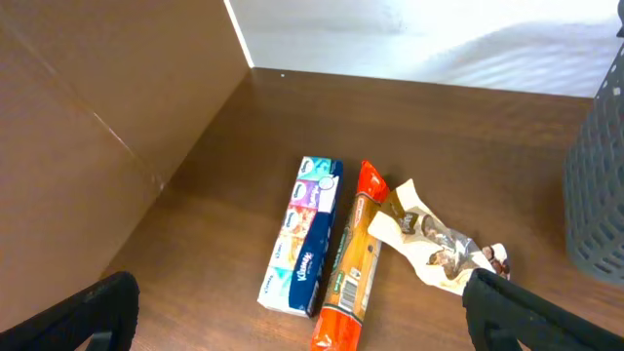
Any idea how far the spot at pixel (x=218, y=236) is from the spot at pixel (x=217, y=329)?
(a) 8 cm
(b) 16 cm
(c) 4 cm
(b) 16 cm
Tell me the distance between the camera and the spot at pixel (x=217, y=329).
(a) 49 cm
(b) 149 cm
(c) 86 cm
(d) 261 cm
(a) 49 cm
Which one is more in the foreground, the spot at pixel (x=214, y=59) or the spot at pixel (x=218, y=236)?
(a) the spot at pixel (x=218, y=236)
(b) the spot at pixel (x=214, y=59)
(a) the spot at pixel (x=218, y=236)
